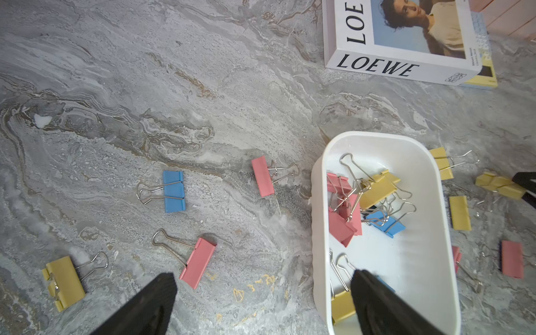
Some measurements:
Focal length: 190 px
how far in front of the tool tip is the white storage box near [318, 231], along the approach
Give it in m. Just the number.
0.109

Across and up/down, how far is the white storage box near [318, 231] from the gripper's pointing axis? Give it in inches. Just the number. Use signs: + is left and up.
(-2.6, -3.0)

